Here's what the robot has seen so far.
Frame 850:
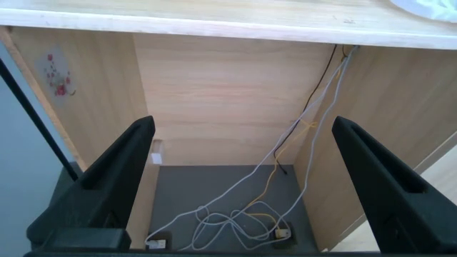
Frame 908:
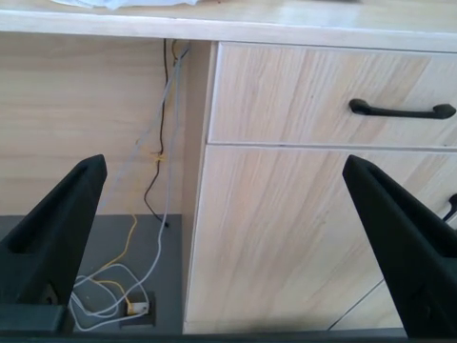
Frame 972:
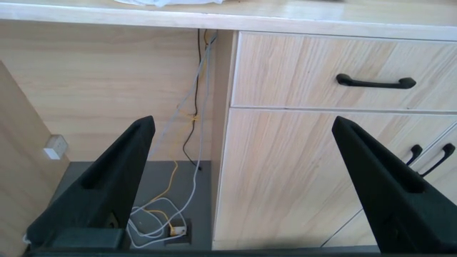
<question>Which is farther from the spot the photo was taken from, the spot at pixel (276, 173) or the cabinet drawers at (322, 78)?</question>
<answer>The spot at pixel (276, 173)</answer>
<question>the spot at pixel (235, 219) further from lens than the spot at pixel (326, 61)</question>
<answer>Yep</answer>
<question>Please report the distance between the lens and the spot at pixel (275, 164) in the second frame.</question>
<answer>~42 cm</answer>
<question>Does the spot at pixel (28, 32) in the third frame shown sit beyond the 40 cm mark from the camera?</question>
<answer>Yep</answer>
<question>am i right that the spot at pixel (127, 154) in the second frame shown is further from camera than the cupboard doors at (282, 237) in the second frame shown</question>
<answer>Yep</answer>
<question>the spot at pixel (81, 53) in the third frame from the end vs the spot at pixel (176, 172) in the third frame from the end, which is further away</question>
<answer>The spot at pixel (176, 172) in the third frame from the end</answer>
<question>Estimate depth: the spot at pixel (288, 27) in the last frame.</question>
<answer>~29 cm</answer>
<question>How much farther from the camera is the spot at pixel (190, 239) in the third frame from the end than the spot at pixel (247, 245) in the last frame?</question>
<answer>17 cm</answer>
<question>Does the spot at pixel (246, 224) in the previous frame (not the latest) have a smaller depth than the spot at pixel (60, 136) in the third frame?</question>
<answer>Yep</answer>
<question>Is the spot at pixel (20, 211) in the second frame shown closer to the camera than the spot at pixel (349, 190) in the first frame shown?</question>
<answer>Nope</answer>
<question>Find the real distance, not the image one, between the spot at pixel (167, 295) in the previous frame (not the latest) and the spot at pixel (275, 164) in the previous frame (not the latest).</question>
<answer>~82 cm</answer>
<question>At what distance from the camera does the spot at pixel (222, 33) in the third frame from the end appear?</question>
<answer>~27 cm</answer>
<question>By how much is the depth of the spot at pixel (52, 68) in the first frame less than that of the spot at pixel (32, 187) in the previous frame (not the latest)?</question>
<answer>73 cm</answer>
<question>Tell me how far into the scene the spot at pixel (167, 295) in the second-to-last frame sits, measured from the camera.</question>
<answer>~107 cm</answer>
